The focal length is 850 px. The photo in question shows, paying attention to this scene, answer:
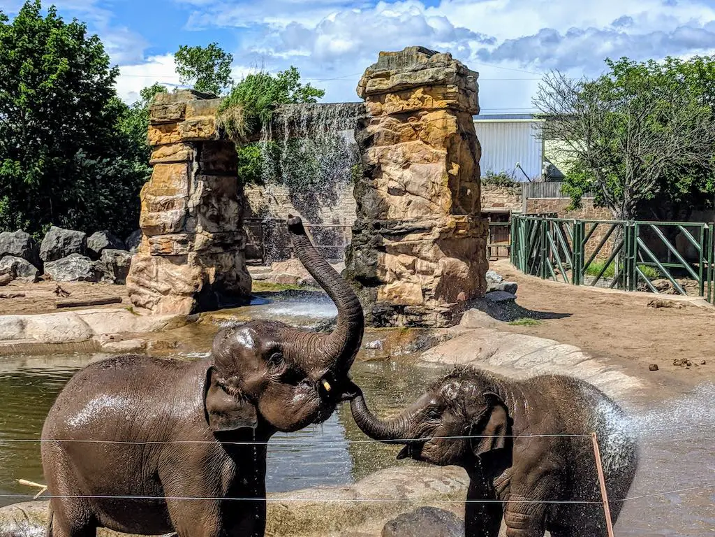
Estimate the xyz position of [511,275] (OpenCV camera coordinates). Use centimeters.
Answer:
(401, 19, 2211)

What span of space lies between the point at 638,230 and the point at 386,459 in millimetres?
12328

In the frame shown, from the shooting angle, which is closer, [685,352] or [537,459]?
[537,459]

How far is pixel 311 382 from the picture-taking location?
151 inches

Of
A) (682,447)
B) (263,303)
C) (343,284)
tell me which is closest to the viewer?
(343,284)

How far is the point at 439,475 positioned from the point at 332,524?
0.93 metres

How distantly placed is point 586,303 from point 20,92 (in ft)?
52.4

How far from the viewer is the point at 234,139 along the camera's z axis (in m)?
15.1

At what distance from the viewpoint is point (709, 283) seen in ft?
51.7

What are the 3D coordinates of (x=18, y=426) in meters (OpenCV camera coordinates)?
(-3.59, 1.67, 8.99)

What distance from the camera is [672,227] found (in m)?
30.4

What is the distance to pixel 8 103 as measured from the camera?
2300 centimetres

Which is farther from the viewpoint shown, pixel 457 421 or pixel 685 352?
pixel 685 352

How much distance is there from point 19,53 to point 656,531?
71.7ft

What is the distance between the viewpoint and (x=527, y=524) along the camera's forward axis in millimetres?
4426

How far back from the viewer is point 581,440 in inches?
181

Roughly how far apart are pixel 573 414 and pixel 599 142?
24655mm

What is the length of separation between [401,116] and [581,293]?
6.79 m

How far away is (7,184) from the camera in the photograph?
23.5 meters

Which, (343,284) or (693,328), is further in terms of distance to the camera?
(693,328)

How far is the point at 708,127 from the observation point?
26781 millimetres

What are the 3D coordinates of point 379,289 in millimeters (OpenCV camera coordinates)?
(338, 327, 13031)

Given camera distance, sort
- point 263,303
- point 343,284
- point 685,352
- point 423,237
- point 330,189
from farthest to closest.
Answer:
point 330,189 > point 263,303 > point 423,237 > point 685,352 > point 343,284
